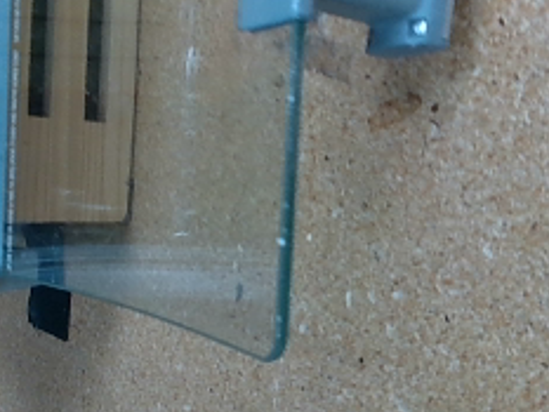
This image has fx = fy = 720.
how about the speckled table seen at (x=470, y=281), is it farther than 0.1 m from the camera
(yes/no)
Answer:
Yes
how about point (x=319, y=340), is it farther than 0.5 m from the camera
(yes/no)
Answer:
No
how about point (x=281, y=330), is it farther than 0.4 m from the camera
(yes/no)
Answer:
No
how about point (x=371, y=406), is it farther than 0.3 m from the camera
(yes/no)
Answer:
No
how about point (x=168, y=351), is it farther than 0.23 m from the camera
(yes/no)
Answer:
Yes
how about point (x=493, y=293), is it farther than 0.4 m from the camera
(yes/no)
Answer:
No
